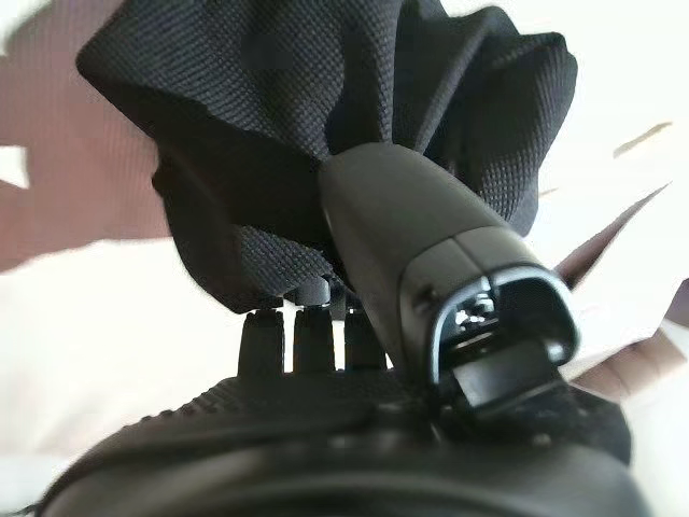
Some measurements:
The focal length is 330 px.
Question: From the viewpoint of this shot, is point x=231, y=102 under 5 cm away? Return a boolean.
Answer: false

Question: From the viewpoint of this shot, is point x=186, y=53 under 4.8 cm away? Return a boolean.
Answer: false

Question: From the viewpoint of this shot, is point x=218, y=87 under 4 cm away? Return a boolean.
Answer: false

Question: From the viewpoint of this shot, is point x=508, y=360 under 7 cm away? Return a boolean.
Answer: true

